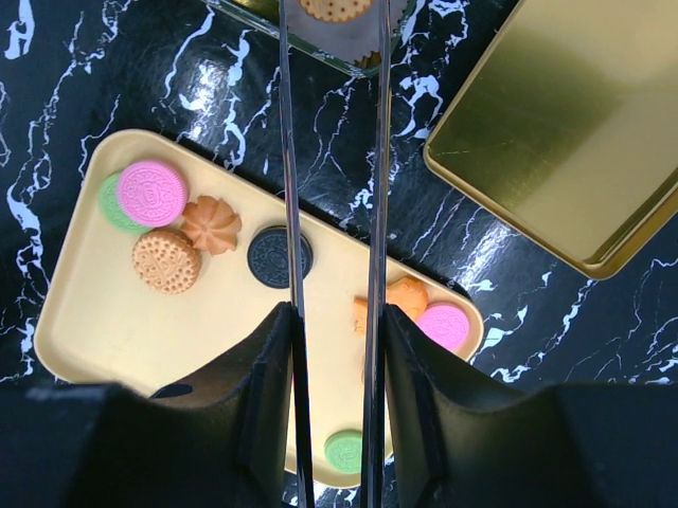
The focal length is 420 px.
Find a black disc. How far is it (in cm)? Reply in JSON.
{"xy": [267, 253], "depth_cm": 29.3}
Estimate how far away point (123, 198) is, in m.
0.273
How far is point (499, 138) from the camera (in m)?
0.278
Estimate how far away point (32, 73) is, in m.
0.262
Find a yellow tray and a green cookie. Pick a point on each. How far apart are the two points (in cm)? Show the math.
Yellow tray: pixel (556, 134), depth: about 27.8 cm
Green cookie: pixel (109, 205), depth: about 28.3 cm
Difference across the image: about 30.8 cm
Depth difference = 28.3 - 27.8 = 0.5 cm
Distance = sqrt(difference across the image^2 + depth difference^2) = sqrt(30.8^2 + 0.5^2) = 30.8 cm
